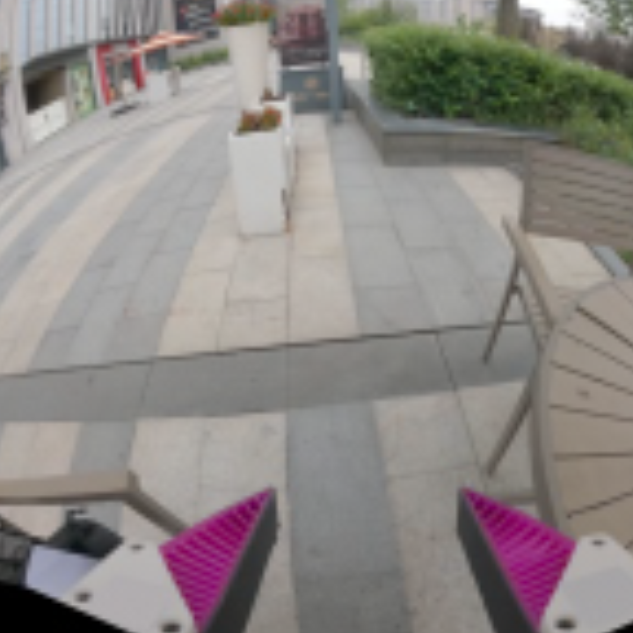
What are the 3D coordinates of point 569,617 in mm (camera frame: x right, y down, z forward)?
(54, 67, 51)

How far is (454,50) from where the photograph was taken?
2425 millimetres

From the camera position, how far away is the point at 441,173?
280.7 cm

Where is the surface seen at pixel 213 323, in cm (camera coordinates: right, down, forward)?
(-48.3, 2.4, 175.1)

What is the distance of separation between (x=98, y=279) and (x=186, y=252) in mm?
634

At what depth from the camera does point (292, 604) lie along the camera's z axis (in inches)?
35.33

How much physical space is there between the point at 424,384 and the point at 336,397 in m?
0.34

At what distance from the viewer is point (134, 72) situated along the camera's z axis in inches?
244.03

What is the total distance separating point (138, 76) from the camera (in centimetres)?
631.4

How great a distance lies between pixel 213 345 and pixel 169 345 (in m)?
0.23

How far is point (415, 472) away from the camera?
115.2cm

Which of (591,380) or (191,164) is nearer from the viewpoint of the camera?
(591,380)

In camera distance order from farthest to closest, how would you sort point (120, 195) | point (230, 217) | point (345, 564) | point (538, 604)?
point (120, 195)
point (230, 217)
point (345, 564)
point (538, 604)

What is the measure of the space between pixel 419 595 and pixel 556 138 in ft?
11.55

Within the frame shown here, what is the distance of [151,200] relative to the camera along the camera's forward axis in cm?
291.6

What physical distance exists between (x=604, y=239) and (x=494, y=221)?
1.35 m

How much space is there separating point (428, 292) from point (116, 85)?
341.73 inches

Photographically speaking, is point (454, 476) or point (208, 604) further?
point (454, 476)

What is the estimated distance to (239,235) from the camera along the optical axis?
230.2 cm

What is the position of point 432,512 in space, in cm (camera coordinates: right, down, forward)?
(35.0, 60.7, 104.7)

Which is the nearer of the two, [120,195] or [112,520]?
[112,520]

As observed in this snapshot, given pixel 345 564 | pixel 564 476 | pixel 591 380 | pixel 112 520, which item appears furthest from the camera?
pixel 112 520

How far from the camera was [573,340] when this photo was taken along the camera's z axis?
1.564 ft
